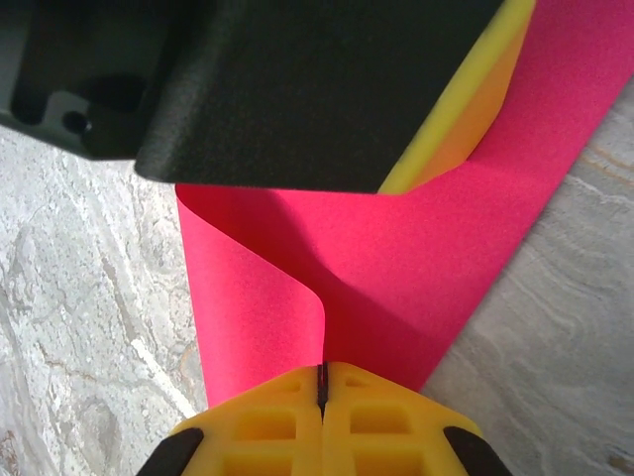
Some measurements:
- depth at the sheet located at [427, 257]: 0.092 m.
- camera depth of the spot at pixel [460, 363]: 0.091 m.
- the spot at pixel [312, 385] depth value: 0.079 m.
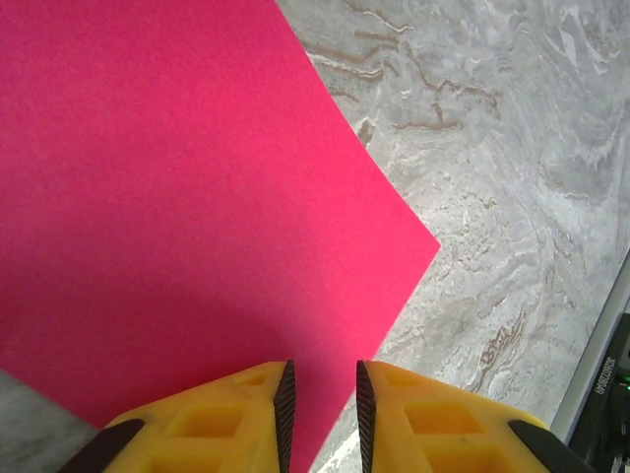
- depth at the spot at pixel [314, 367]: 0.106 m.
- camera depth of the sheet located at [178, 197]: 0.082 m.
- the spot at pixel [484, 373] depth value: 0.173 m.
